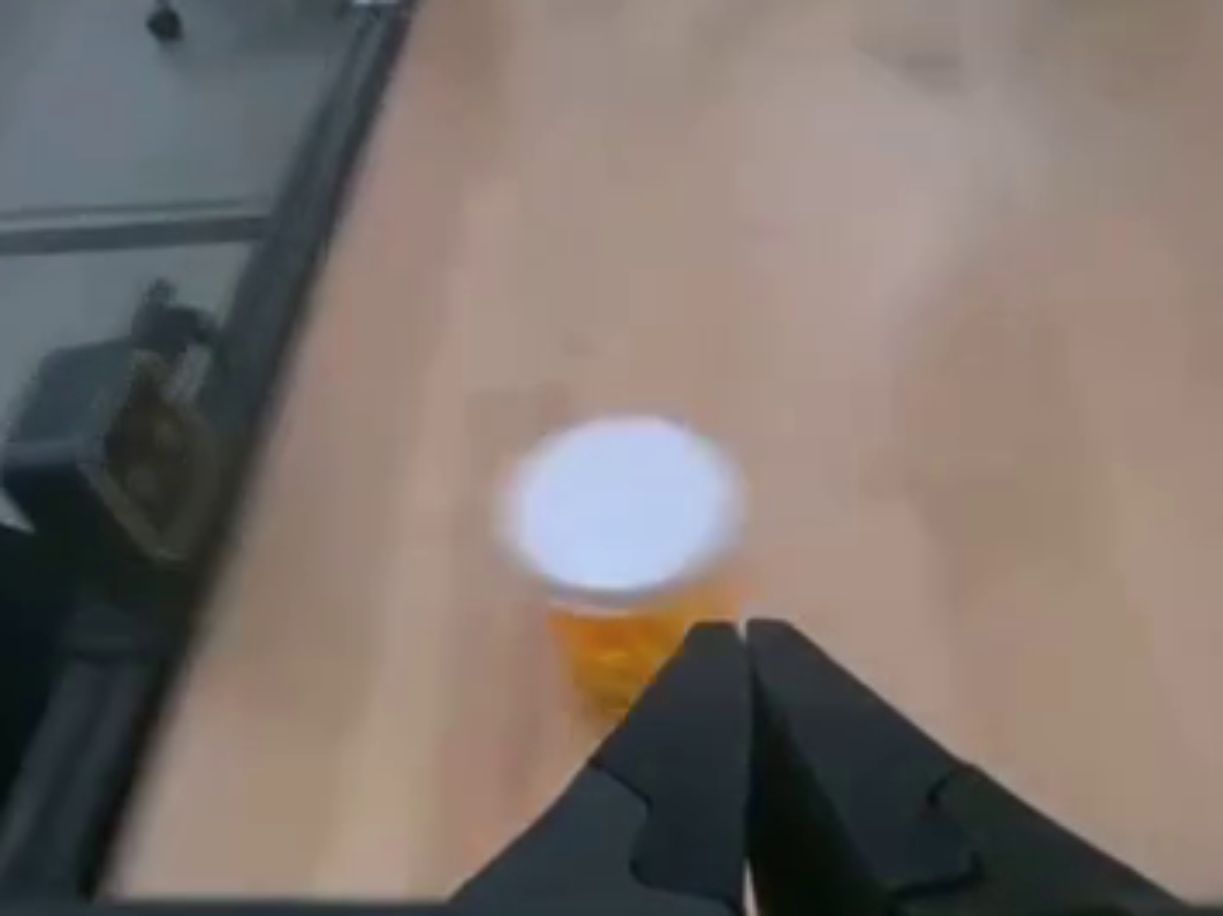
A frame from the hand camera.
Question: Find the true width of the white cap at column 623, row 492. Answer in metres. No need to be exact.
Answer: 0.05 m

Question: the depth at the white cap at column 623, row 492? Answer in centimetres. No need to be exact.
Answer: 22 cm

